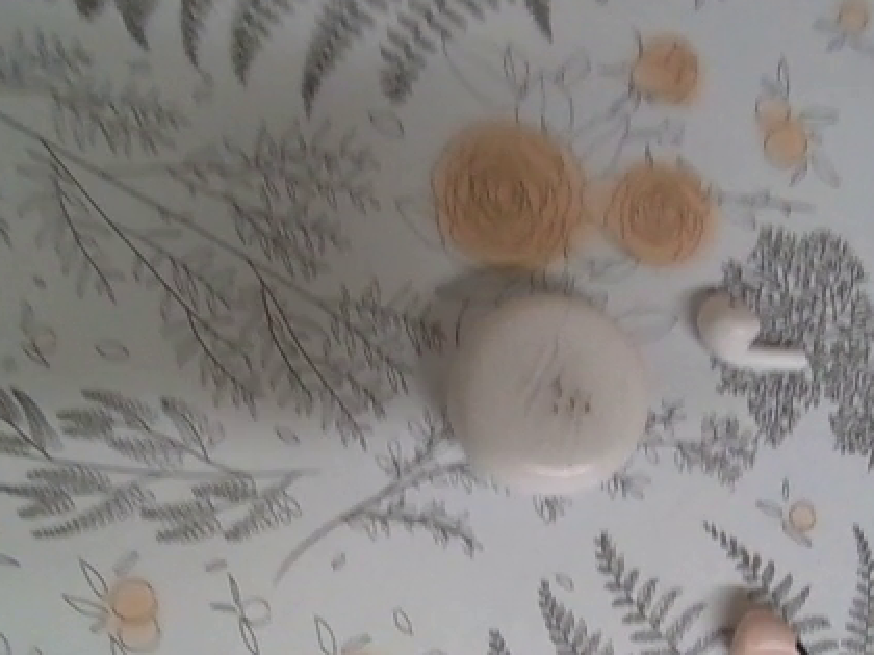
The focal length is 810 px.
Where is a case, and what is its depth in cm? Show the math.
Pixel: (546, 387)
Opposite edges: (444, 394), (648, 394)
Span in pixels = 648 − 444 = 204 px
True span ≈ 4.9 cm
Distance = focal length × true span / span in pixels = 810 × 4.9 / 204 = 19.5 cm
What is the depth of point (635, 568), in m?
0.213
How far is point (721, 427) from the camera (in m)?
0.217
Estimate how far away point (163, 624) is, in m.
0.198
